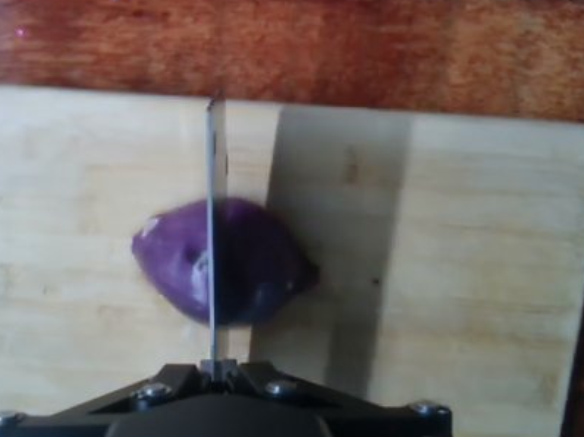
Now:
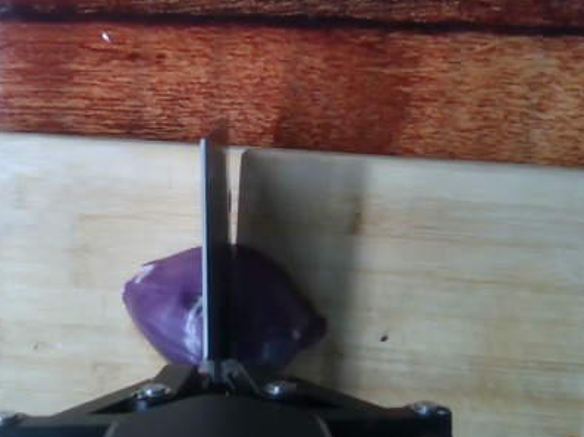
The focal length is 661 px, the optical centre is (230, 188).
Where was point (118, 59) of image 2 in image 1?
[124, 16]
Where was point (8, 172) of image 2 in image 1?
[18, 123]
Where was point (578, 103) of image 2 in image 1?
[563, 60]
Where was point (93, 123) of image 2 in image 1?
[99, 78]
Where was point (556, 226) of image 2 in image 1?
[540, 176]
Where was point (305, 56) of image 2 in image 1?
[305, 14]
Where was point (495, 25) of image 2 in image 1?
out of view
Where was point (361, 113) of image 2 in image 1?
[357, 69]
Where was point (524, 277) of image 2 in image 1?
[509, 225]
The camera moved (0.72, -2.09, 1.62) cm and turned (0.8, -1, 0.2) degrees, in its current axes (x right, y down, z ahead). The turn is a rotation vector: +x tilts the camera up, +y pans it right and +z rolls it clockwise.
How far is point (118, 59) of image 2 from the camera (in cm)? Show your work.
In image 1: (124, 16)
Lens distortion: small
Without the rotation = (124, 16) rotated by (-0.8, 1, -0.2) degrees = (136, 27)
Parallax in y = 27 - 59 = -32 px
Pixels from centre = 27 - 188 = -161 px
Depth = (focal length × move down - pixels from centre × move ahead) / parallax = (661 × (-2.09) - (-161) × 1.62) / (-32) = (-1381.49 - (-260.82)) / (-32) = -1120.67 / (-32) = 35.0 cm
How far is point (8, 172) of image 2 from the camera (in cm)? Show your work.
In image 1: (18, 123)
Lens distortion: small
Without the rotation = (18, 123) rotated by (-0.8, 1, -0.2) degrees = (31, 133)
Parallax in y = 133 - 172 = -39 px
Pixels from centre = 133 - 188 = -55 px
Depth = (focal length × move down - pixels from centre × move ahead) / parallax = (661 × (-2.09) - (-55) × 1.62) / (-39) = (-1381.49 - (-89.1)) / (-39) = -1292.39 / (-39) = 33.1 cm
